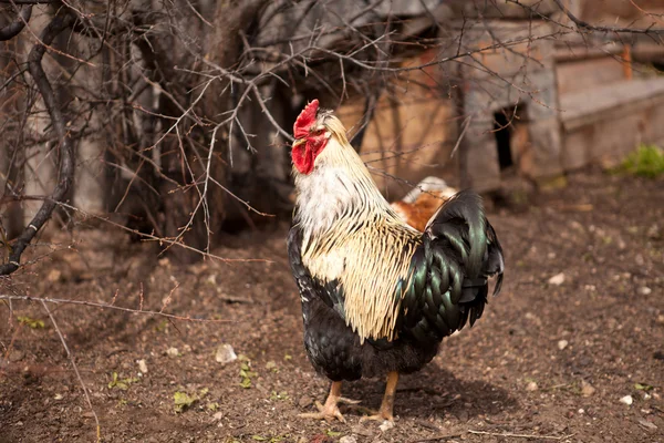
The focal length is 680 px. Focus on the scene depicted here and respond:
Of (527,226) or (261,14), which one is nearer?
(261,14)

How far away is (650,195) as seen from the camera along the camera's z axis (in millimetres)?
8406

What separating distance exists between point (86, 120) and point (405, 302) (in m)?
2.60

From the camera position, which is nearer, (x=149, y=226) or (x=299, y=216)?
(x=299, y=216)

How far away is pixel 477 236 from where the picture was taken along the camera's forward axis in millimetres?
3414

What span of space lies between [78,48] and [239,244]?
2.57 meters

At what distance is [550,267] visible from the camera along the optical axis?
6316 millimetres

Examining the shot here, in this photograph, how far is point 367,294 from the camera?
375cm

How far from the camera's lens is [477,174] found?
7629 mm

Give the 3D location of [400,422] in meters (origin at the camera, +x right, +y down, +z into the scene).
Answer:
(0.41, 1.21, 4.12)

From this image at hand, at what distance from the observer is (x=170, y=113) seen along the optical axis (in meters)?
5.15

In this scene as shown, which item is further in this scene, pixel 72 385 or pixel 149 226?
pixel 149 226

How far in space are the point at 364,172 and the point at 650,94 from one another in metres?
7.62

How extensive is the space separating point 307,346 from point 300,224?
2.35 ft

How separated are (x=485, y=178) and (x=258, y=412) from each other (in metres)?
4.48

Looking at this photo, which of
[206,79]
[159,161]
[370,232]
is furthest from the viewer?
[159,161]

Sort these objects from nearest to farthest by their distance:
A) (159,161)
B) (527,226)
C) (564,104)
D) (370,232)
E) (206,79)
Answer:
(370,232)
(206,79)
(159,161)
(527,226)
(564,104)

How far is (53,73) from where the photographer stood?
198 inches

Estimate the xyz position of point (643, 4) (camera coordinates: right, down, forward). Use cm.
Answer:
(545, -378, 1191)

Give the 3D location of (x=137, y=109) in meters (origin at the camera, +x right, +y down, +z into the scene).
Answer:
(-1.22, -0.71, 4.29)

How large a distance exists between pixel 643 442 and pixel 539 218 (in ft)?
12.7

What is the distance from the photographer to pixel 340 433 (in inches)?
156

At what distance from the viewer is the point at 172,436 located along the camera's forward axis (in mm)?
3752
